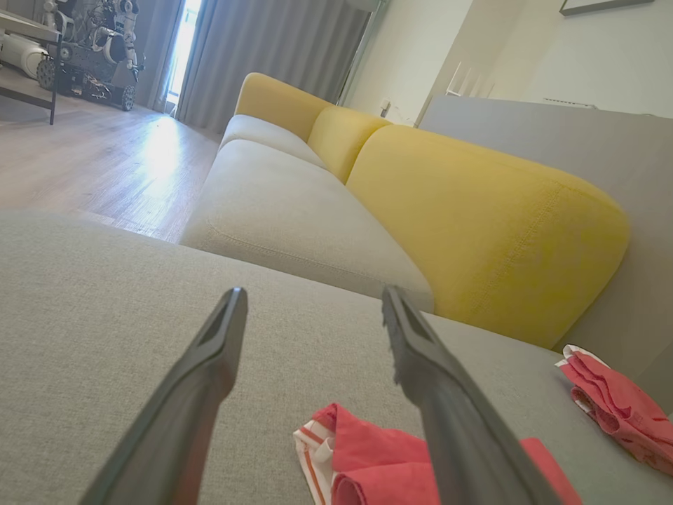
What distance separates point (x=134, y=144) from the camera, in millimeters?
2038
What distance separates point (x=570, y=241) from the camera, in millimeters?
722
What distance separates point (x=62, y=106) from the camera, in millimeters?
2135
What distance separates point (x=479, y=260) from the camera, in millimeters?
780
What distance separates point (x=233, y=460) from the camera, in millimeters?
207
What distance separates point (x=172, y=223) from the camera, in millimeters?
1322
